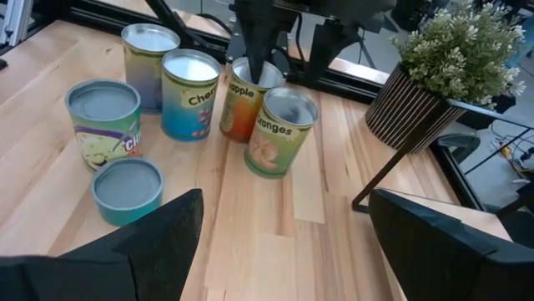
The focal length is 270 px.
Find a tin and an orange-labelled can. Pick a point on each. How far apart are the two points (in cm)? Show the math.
Tin: pixel (192, 69), depth ≈ 31.6 cm
Orange-labelled can: pixel (244, 101), depth ≈ 34.3 cm
Gap in the image plane ≈ 6.7 cm
Depth gap = 34.3 − 31.6 = 2.7 cm
Distance = √(gap in the image plane² + depth gap²) = √(6.7² + 2.7²) = 7.2 cm
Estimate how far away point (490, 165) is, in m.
2.16
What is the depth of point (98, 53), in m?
0.44
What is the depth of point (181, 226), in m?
0.08
